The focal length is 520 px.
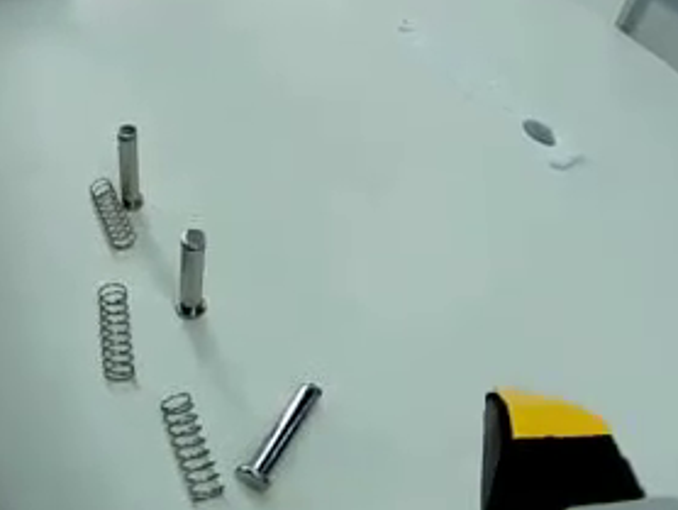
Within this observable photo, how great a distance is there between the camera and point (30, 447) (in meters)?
0.196

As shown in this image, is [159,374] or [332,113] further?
[332,113]

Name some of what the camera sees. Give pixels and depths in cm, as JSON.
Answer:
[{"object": "pins", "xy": [189, 269], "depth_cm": 24.1}]

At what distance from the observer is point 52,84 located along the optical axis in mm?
373

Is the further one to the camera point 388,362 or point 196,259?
point 388,362

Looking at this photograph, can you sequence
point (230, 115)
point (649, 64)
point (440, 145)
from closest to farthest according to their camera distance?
point (230, 115) → point (440, 145) → point (649, 64)

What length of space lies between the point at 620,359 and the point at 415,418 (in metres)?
0.164

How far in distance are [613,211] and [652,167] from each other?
0.462 feet

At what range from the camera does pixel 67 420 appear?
0.692 ft

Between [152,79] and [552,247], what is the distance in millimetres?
360

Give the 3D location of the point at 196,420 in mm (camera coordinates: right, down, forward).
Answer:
(-64, 81, 232)

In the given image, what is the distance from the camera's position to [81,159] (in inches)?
12.75

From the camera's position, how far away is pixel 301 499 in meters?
0.220

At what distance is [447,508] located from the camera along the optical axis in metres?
0.231

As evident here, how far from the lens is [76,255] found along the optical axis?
10.76 inches

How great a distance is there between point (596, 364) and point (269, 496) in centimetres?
22.2

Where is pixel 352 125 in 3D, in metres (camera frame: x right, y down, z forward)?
(0.013, -0.106, 0.420)

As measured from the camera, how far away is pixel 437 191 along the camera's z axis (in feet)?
1.266
